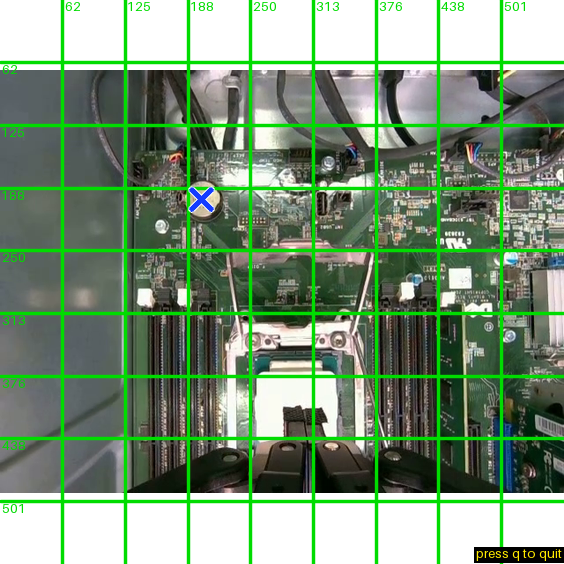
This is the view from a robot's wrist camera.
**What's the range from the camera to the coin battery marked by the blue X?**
7.5 inches

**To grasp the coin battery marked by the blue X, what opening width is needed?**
0.8 inches

